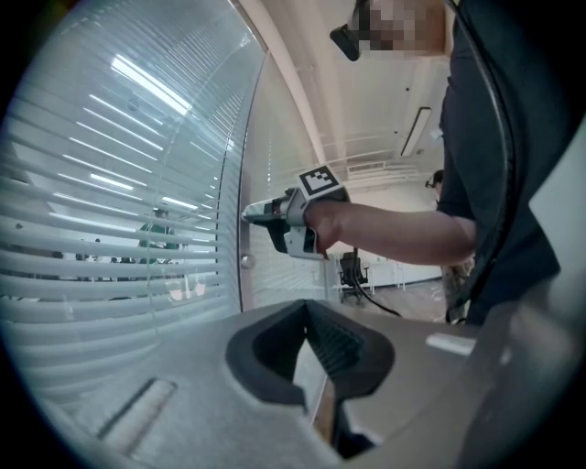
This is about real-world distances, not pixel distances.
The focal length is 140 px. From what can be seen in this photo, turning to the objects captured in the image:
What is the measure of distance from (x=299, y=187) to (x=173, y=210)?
7.97 inches

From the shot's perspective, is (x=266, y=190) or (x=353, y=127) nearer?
(x=266, y=190)

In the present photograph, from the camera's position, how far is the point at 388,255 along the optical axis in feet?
0.646

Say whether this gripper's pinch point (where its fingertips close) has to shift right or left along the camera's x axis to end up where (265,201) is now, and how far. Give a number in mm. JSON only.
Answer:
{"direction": "left", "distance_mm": 67}

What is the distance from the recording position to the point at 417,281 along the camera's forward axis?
236.1cm

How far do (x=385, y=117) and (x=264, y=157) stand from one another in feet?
8.749

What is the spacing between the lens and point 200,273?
0.199 meters

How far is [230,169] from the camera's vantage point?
11.06 inches

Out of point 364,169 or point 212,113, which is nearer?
point 212,113

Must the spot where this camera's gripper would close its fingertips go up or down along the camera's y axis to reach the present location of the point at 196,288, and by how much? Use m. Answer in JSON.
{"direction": "down", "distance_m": 0.038}

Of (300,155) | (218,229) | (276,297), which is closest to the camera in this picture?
(218,229)

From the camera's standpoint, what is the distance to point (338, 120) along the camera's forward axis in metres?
1.937

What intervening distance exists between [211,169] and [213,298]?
0.247 meters

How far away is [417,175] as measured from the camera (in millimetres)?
2258

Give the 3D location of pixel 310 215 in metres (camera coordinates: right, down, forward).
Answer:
(0.022, -0.025, 0.214)

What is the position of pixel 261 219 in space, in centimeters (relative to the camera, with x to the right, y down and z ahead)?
(-6.7, -2.3, 25.4)

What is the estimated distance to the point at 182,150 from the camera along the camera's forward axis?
0.578ft

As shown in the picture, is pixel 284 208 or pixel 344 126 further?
pixel 344 126

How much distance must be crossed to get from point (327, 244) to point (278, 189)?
374 mm

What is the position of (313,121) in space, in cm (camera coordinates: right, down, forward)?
(27.2, -181.6, 191.1)

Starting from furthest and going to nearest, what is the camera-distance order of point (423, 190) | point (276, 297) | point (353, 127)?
point (423, 190) → point (353, 127) → point (276, 297)

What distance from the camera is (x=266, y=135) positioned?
456 mm

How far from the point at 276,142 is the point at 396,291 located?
323.3cm

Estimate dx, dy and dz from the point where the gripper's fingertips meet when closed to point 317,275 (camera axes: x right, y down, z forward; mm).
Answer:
(130, 243, 803)

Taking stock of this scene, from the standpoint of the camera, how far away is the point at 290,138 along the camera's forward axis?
28.25 inches

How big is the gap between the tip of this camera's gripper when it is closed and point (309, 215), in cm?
13.0

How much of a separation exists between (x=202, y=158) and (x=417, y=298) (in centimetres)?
303.6
